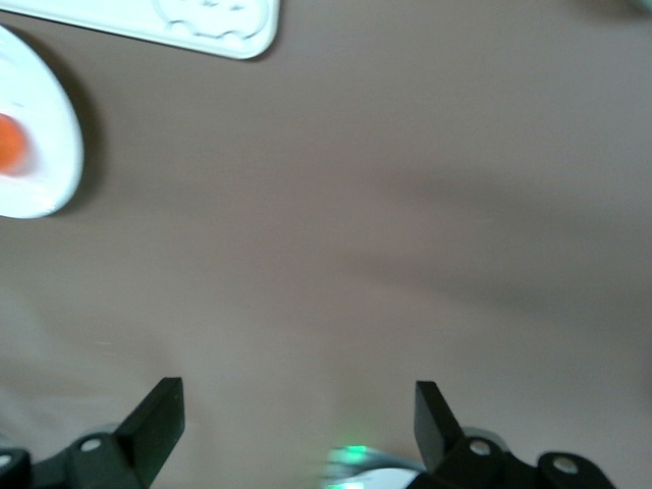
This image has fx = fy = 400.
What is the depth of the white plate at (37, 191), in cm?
46.2
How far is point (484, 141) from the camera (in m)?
0.41
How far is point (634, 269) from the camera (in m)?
0.45
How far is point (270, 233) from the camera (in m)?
0.49
